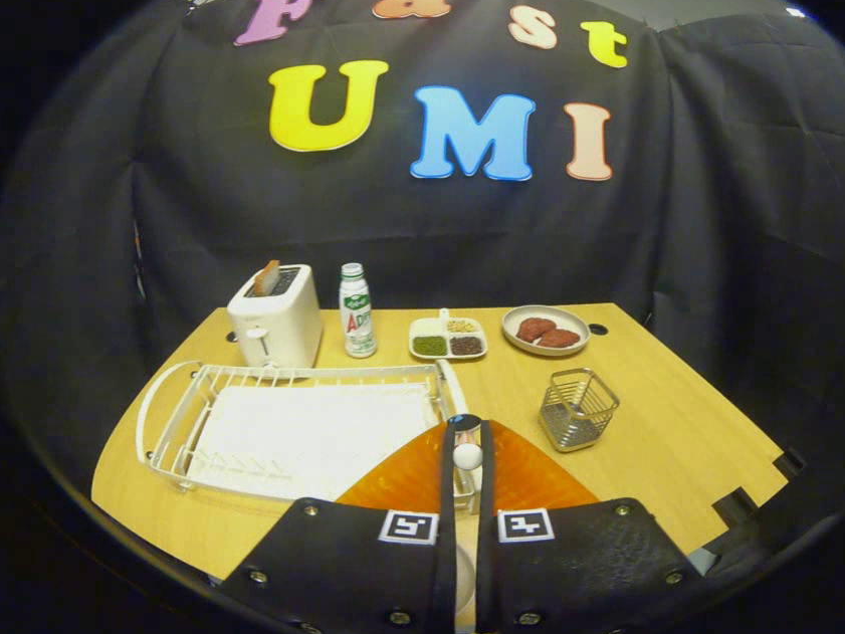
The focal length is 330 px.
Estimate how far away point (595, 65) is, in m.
0.789
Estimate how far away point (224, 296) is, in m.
0.740
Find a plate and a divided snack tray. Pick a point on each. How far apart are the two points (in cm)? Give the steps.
Plate: at (566, 320), depth ≈ 73.6 cm
Divided snack tray: at (440, 327), depth ≈ 68.5 cm
Offset across the image ≈ 28.3 cm
Depth offset = 73.6 − 68.5 = 5.1 cm
Distance = √(offset across the image² + depth offset²) = √(28.3² + 5.1²) = 28.8 cm
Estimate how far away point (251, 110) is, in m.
0.589
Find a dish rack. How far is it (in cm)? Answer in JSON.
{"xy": [427, 380], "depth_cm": 50.6}
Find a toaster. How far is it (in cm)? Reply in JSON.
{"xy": [275, 314], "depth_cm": 42.2}
